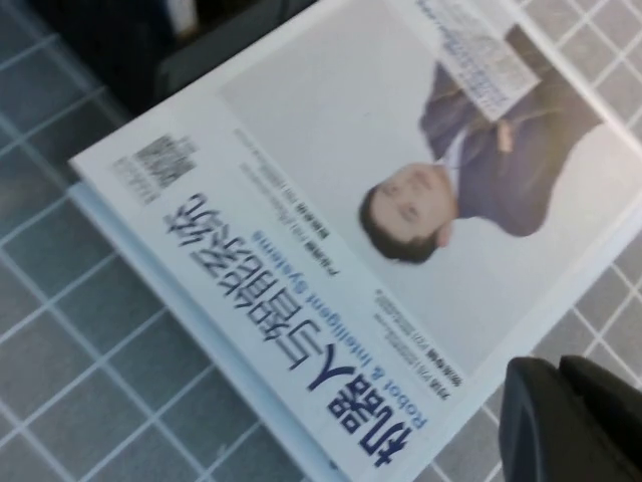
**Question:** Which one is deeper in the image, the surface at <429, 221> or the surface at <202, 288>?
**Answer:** The surface at <429, 221>, by depth.

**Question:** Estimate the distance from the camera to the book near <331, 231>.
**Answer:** Its depth is about 316 mm.

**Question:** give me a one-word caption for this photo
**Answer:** magazine

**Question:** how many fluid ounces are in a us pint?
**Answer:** there are 16 us fluid ounces in a us pint.

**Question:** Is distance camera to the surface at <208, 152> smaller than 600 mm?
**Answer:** Yes.

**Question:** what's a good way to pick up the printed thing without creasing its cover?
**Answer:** grip it gently by the edges

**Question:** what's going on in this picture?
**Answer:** a white-covered publication with chinese text and a photo of a person lies on a grey tiled surface, with dark objects at the top left and bottom right.

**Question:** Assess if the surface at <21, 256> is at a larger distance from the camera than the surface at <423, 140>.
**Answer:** No.

